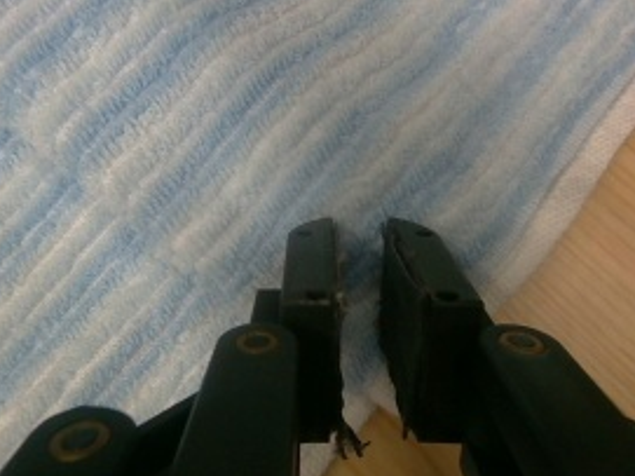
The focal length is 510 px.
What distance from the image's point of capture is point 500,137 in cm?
12.1

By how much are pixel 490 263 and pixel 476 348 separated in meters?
0.05

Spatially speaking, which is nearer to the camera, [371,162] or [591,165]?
[371,162]

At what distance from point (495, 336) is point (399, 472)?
2.16 inches

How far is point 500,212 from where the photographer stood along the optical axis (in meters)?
0.12

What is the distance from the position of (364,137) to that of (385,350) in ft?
0.13

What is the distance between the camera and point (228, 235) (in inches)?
3.73

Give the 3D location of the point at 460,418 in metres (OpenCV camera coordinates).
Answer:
(0.021, 0.027, 0.076)

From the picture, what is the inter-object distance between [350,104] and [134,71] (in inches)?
2.22

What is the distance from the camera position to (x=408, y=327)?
7.9 cm

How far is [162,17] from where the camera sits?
12.2 cm

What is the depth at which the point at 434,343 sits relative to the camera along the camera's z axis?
7.3cm

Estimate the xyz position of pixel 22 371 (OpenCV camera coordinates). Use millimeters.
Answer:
(-62, 28, 105)

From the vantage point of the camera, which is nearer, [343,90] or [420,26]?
[343,90]

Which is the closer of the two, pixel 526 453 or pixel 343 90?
pixel 526 453

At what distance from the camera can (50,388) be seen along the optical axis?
0.316 feet

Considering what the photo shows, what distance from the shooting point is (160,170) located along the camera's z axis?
10.7cm

